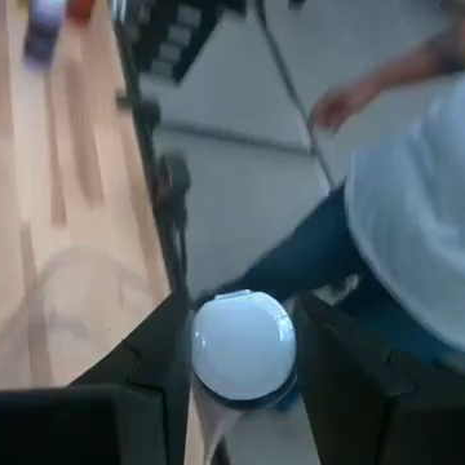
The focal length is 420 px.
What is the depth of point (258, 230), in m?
1.778
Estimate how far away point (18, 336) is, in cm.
34.9
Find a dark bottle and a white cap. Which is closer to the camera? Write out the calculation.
Dark bottle: at (38, 34), depth ≈ 45.6 cm
White cap: at (244, 330), depth ≈ 10.4 cm
Compare the depths: 10.4 < 45.6
Closer to the camera: white cap
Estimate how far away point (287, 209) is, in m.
1.940
